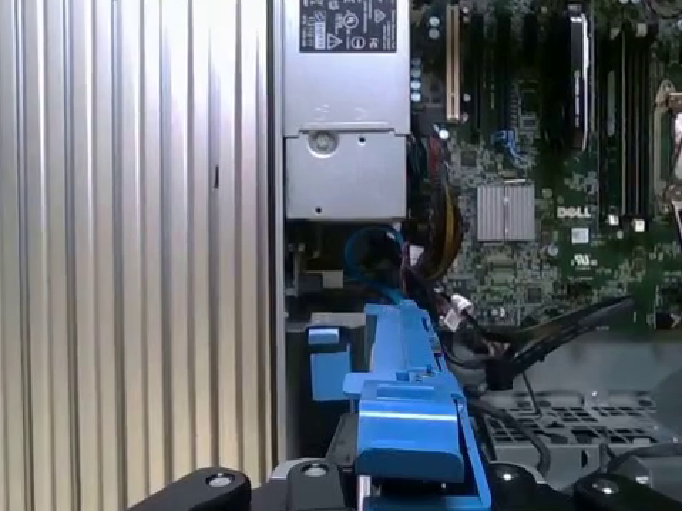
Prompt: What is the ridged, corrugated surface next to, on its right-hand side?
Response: an open computer case

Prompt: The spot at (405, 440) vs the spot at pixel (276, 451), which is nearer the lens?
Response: spot at (405, 440)

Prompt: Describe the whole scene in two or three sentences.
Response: An open computer case with a green circuit board, a silver metal power supply and a tangle of cables is seen from above. A ridged, corrugated surface fills the left side of the view. Dark gripper parts show along the bottom edge, close to a bright blue plastic part.

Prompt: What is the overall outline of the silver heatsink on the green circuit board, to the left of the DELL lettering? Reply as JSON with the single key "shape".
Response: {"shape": "square"}

